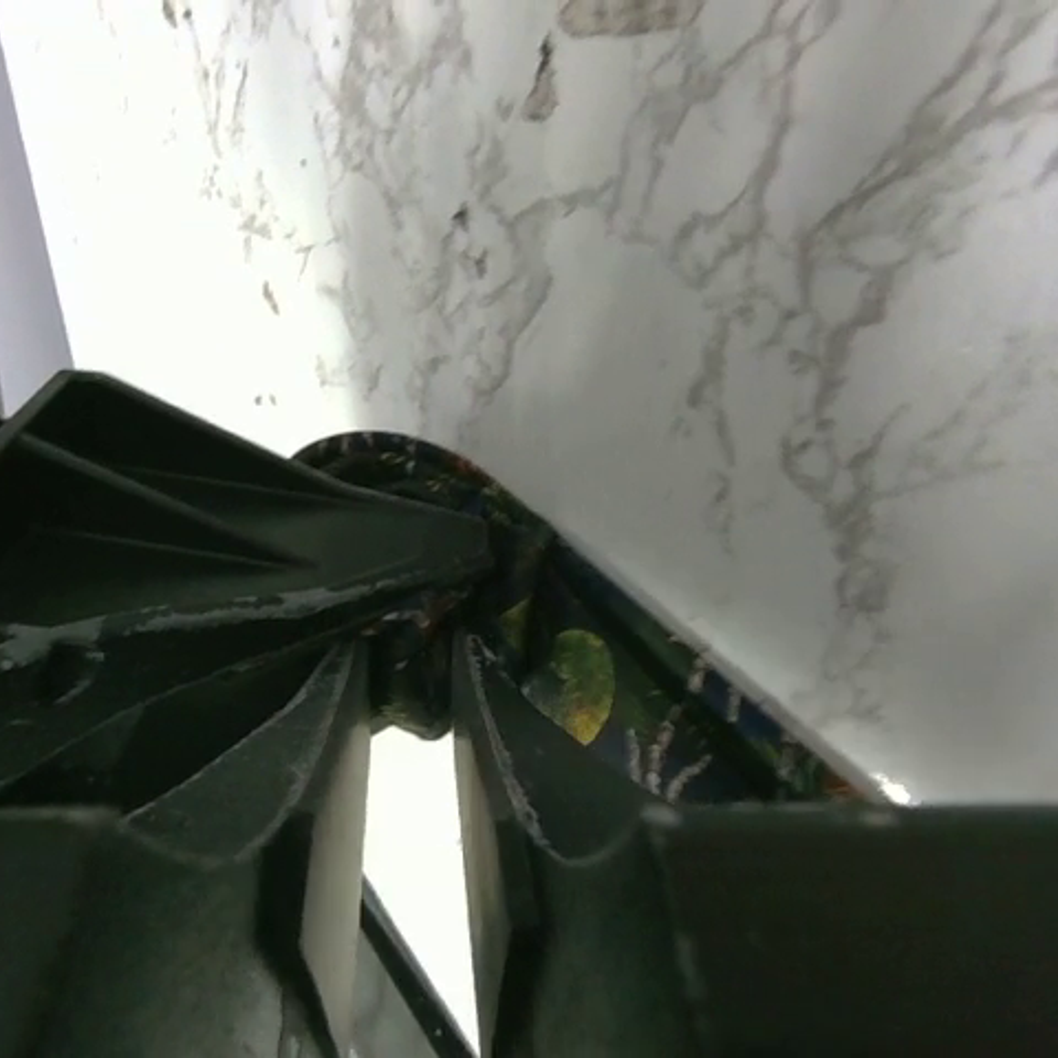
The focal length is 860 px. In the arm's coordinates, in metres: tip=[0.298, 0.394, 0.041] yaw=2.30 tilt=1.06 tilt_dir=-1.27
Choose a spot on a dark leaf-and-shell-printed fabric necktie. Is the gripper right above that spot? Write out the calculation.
Dark leaf-and-shell-printed fabric necktie: pixel (635, 695)
Where the gripper would land: (521, 610)
Error right in the image ≈ 0.029 m
Error up in the image ≈ 0.000 m
Image right, in the arm's axes = (cos(yaw), sin(yaw)) = (cos(2.30), sin(2.30)) = (-0.666, 0.746)
Image up, in the arm's axes = (-sin(yaw), cos(yaw)) = (-0.746, -0.666)
Move = error right × image right + error up × image up = 0.029 × (-0.666, 0.746) + 0.000 × (-0.746, -0.666) = (-0.019, 0.022) m
New position = tip + move = (0.298, 0.394) + (-0.019, 0.022) = (0.279, 0.416) m
Length of the move = √((-0.019)² + 0.022²) = 0.029 m
Lined up (within 0.02 m)? 0.029 ≥ 0.02, so no
